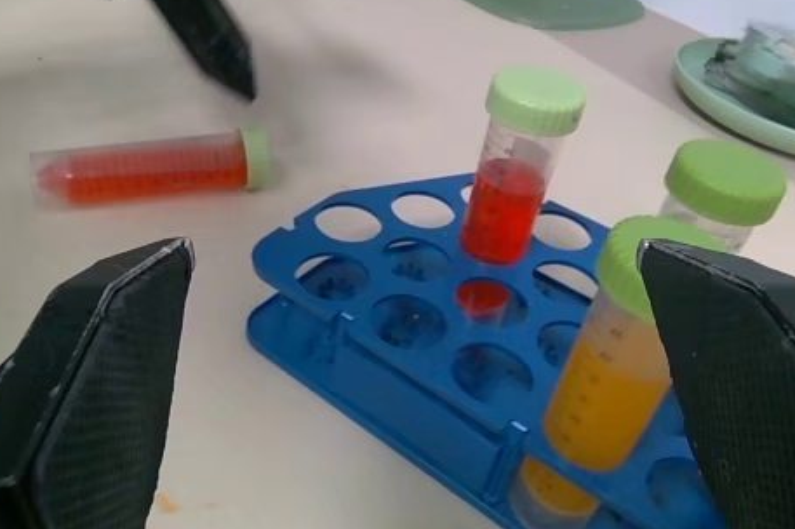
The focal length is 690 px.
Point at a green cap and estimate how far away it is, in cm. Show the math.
Pixel: (721, 180)
Endpoints: (675, 156), (776, 206)
Size in the image = √((776 - 675)² + (206 - 156)²) = 113 px
True size ≈ 3.2 cm
Distance from the camera = focal length × true size / size in the image = 690 × 3.2 / 113 = 19.5 cm
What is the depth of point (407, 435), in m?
0.239
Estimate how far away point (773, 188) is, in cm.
20.2
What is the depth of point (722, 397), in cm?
8.0
